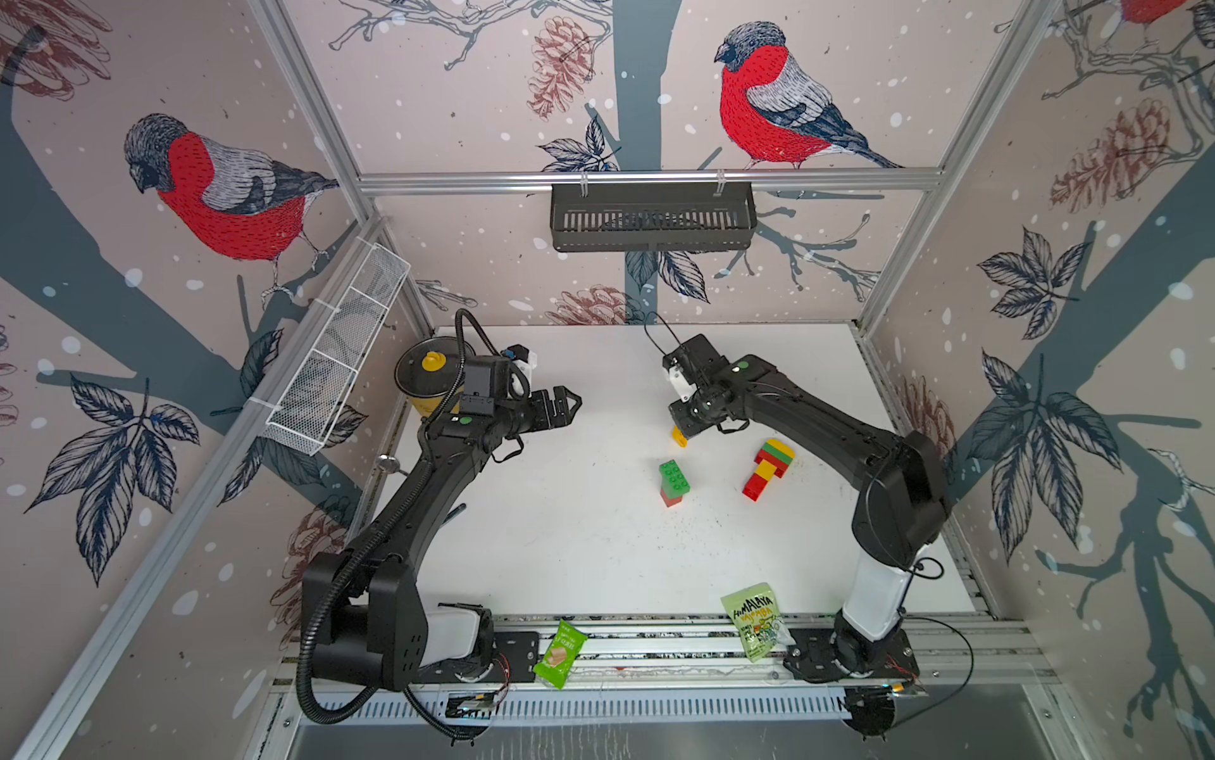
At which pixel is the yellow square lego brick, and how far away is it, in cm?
(765, 468), 94.8 cm
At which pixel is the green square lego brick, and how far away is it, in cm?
(672, 490), 84.7 cm
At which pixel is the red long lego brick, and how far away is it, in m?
(780, 467), 0.939 m
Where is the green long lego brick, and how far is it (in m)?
(785, 458), 0.955 m
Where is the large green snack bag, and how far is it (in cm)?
(754, 611), 78.3 cm
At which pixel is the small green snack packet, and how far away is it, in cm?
(566, 647), 74.5 cm
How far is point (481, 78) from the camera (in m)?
0.825
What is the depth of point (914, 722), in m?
0.690
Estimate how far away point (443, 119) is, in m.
0.892
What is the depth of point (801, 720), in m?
0.697
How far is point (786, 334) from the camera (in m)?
1.252
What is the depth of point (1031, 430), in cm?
73.6
